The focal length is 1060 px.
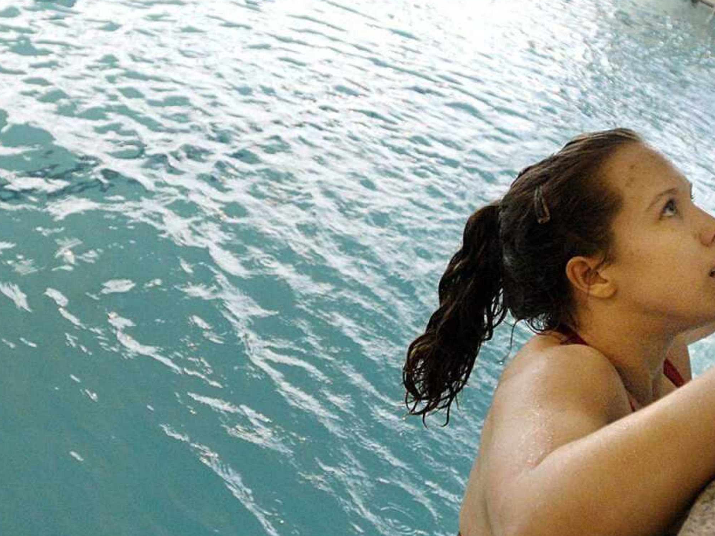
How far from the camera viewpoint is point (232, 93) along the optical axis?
218 inches

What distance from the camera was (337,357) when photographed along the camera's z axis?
357 cm

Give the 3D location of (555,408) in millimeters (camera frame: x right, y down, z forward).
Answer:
(256, 182, 1381)

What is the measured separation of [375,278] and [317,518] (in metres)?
1.47

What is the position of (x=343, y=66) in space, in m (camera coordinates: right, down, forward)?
(-0.09, -1.28, 6.69)

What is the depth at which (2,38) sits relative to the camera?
17.0 ft

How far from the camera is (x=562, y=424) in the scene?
134 centimetres

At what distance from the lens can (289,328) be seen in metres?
3.61

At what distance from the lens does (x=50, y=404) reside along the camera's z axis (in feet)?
9.35

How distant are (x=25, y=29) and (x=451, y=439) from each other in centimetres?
334

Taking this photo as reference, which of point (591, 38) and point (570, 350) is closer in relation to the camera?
point (570, 350)

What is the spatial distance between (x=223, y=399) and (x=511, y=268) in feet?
5.13

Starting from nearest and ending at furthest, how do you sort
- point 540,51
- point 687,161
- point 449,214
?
point 449,214 < point 687,161 < point 540,51

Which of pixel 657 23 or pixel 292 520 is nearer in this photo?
pixel 292 520

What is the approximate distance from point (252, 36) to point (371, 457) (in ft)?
13.5

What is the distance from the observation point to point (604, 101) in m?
8.02

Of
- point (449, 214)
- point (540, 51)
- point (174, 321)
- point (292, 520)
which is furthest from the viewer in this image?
point (540, 51)

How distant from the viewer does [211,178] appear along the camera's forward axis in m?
4.47

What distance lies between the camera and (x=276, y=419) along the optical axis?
313 centimetres

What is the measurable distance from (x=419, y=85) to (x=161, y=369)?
407cm

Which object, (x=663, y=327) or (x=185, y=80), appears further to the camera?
(x=185, y=80)

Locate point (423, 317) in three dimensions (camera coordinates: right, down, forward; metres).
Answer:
(0.25, 0.19, 4.03)

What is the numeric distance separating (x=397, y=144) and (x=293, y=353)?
2367 mm
